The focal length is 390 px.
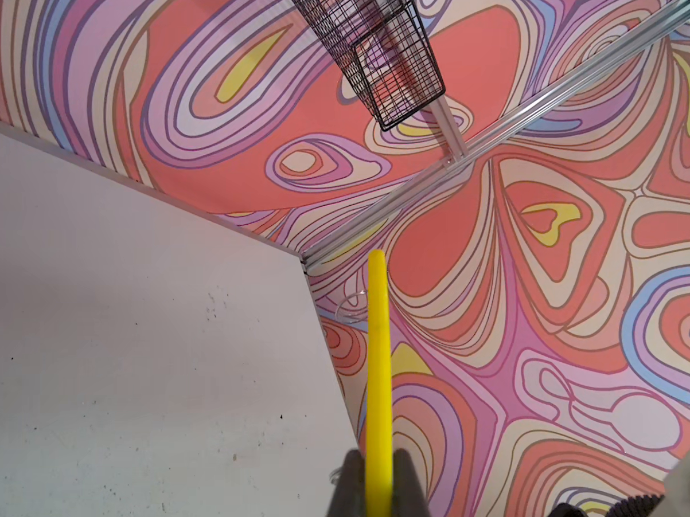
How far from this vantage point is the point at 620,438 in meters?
0.609

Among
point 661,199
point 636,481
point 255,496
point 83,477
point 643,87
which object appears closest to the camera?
point 83,477

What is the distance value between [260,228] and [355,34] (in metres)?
0.444

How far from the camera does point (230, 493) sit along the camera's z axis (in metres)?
0.493

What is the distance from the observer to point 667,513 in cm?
14.5

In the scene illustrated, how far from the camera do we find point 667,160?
661 millimetres

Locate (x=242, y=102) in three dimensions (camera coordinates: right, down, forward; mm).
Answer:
(-154, -225, 607)

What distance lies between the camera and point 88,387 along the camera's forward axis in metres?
0.421

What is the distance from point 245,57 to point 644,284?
738 mm

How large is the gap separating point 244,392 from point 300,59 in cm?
47.5

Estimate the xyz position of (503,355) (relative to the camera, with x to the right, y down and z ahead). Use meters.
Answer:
(0.313, 0.177, 0.732)

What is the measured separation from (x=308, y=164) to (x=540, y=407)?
60.9 cm

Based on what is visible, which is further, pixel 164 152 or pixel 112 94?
pixel 164 152

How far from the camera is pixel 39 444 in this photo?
0.365m

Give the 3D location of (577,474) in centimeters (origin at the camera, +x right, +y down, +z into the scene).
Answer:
(39.8, 34.5, 63.0)

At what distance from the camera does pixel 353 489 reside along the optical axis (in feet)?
0.258

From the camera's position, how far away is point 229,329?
2.074ft

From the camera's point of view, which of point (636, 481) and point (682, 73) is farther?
point (682, 73)

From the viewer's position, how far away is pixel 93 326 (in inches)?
17.98

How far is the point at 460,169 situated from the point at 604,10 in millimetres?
376

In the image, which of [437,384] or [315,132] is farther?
[437,384]

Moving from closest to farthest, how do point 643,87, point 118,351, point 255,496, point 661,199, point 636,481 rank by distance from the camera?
point 118,351
point 255,496
point 636,481
point 661,199
point 643,87

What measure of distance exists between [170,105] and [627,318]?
2.647 feet
